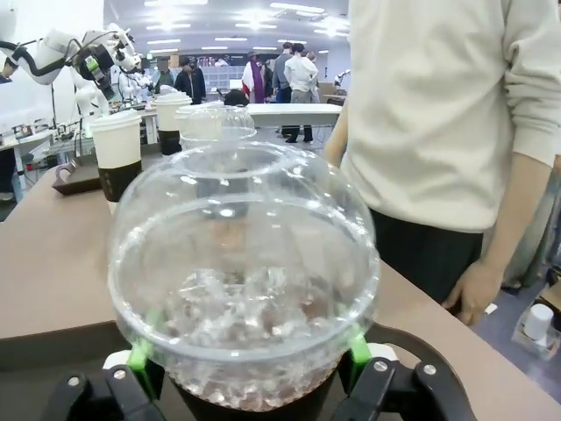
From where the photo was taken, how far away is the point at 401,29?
1.237 ft

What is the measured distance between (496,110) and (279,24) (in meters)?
5.940

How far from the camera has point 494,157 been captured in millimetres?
388

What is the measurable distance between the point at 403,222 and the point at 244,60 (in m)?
5.757

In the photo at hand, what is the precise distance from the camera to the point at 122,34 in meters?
0.642

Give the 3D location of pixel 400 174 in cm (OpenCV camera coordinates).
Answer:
(18.1, -6.8, 45.8)

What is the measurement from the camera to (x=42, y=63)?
22.50 inches

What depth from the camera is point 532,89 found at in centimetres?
29.1

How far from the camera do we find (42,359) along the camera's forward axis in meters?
0.205

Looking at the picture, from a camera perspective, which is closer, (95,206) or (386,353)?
(386,353)

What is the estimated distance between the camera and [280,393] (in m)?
0.089

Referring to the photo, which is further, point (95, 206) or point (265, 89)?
point (265, 89)

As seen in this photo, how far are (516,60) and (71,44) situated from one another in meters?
0.871

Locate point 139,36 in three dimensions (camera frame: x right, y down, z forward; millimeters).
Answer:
(-2441, -3158, 4493)

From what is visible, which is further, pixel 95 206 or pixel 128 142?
pixel 95 206

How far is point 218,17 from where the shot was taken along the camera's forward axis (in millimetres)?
4700

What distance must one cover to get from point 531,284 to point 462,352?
2056 millimetres
